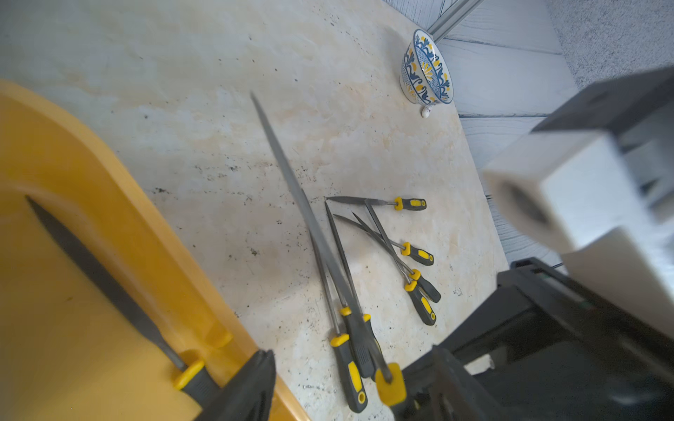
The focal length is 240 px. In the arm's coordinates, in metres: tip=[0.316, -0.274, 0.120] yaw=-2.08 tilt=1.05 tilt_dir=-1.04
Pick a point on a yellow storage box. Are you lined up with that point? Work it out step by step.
Yellow storage box: at (72, 174)
Spot straight below the gripper: (245, 336)
Offset right in the image ≈ -0.103 m
Offset up in the image ≈ 0.069 m
Image right, in the arm's axes = (cos(yaw), sin(yaw)) = (cos(-2.08), sin(-2.08)) = (-0.487, -0.873)
Image up, in the arm's axes = (-sin(yaw), cos(yaw)) = (0.873, -0.487)
Move = offset right * image right + offset up * image up = -0.103 * (-0.487, -0.873) + 0.069 * (0.873, -0.487) = (0.110, 0.056) m
New position = tip + move = (0.316, -0.274) + (0.110, 0.056) = (0.426, -0.218) m
Length of the move = sqrt(0.110^2 + 0.056^2) = 0.123 m
Lined up (within 0.02 m)? 0.123 >= 0.02, so no
